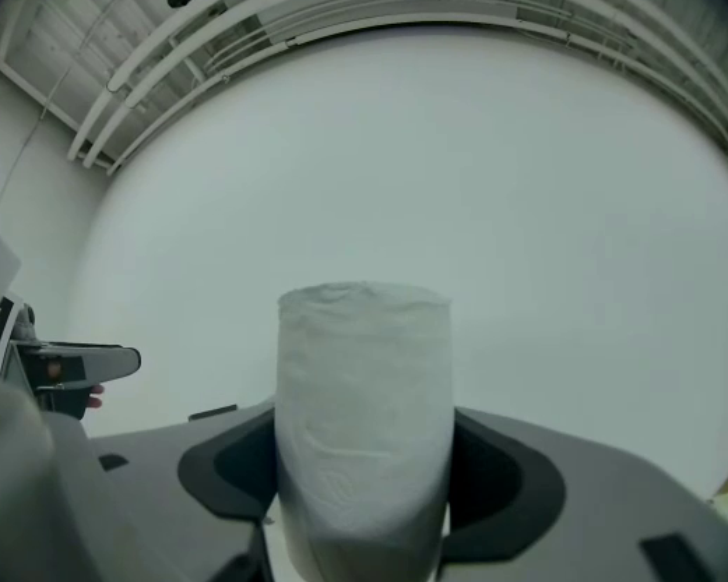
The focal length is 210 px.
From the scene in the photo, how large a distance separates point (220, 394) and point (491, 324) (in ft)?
1.464

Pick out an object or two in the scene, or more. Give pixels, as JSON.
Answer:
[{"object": "roll", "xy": [364, 438]}]

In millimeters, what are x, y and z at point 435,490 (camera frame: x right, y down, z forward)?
(32, 88, 69)

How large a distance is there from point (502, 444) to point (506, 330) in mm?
245

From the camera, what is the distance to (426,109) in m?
0.414

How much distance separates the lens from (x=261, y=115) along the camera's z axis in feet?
1.860

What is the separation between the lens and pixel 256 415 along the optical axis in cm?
7.8

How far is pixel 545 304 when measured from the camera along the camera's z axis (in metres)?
0.249

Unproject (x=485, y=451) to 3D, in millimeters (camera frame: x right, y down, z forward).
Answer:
(45, 58, 59)

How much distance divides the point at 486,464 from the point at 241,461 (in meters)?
0.089

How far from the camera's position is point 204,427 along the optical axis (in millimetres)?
58

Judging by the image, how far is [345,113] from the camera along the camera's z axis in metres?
0.463

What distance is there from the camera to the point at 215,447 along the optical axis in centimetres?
4.8

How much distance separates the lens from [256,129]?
21.30 inches
